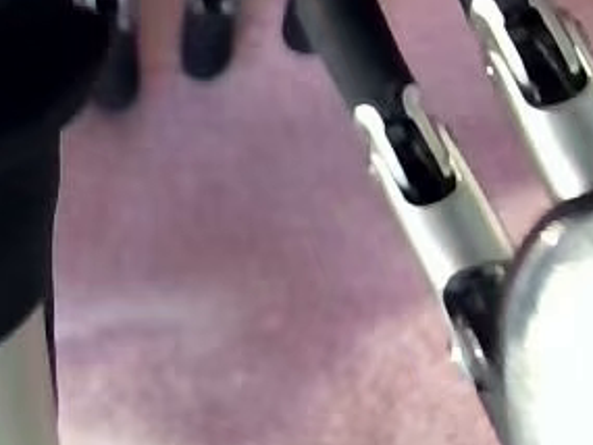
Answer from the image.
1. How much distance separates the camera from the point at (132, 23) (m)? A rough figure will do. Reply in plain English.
Somewhere near 0.14 m.
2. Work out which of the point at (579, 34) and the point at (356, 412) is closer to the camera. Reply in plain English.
the point at (579, 34)
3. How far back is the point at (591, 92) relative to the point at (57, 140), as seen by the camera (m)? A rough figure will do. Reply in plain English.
My estimate is 0.05 m.
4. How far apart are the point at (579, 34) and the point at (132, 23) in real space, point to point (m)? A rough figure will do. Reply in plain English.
Best guess: 0.09 m.
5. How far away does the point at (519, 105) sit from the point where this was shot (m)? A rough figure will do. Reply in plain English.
Somewhere near 0.12 m.
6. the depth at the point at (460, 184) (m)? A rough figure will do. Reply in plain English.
It's 0.13 m away.
